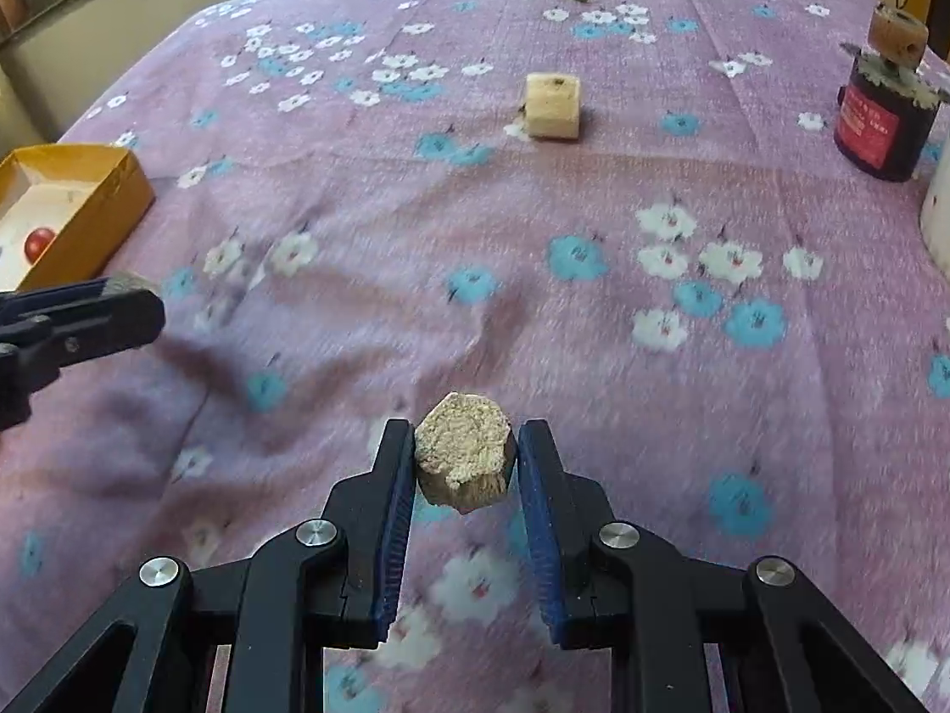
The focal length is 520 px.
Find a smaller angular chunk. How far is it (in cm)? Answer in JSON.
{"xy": [466, 451], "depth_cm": 11.0}
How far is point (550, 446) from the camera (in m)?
0.104
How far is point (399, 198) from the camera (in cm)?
25.2
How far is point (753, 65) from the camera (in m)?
0.294
